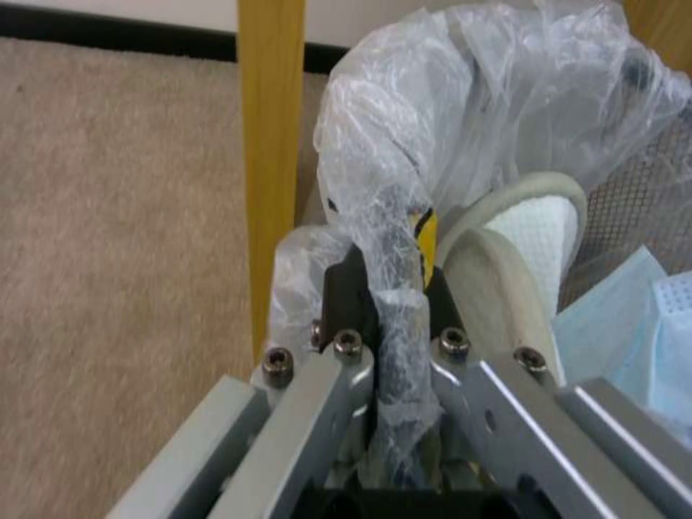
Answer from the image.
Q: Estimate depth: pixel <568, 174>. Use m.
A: 0.183
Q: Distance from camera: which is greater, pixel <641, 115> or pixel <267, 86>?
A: pixel <641, 115>
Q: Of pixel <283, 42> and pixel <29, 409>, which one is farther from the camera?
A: pixel <29, 409>
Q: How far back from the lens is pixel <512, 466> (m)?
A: 0.075
